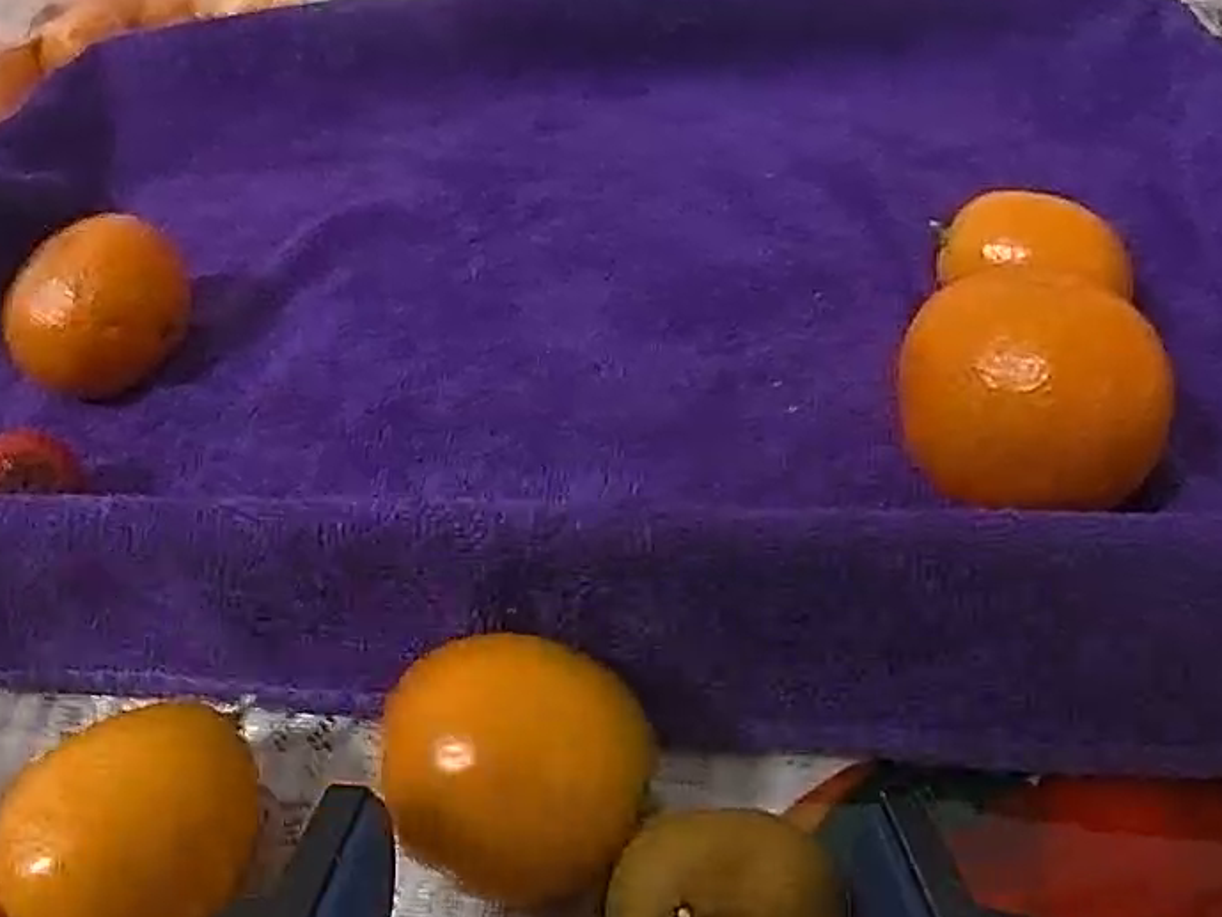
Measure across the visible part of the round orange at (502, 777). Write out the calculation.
True size ~ 3.2 cm
Opposite edges: (440, 873), (583, 655)
Apparent size = sqrt((583 - 440)**2 + (873 - 655)**2) = 261 px
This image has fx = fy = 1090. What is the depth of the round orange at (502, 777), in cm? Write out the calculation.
Depth = focal length * true size / apparent size = 1090 * 3.2 / 261 = 13.4 cm
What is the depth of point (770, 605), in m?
0.133
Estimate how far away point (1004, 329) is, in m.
0.150
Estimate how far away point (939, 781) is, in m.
0.144
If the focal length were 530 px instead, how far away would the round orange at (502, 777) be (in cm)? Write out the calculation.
Depth = focal length * true size / apparent size = 530 * 3.2 / 261 = 6.5 cm
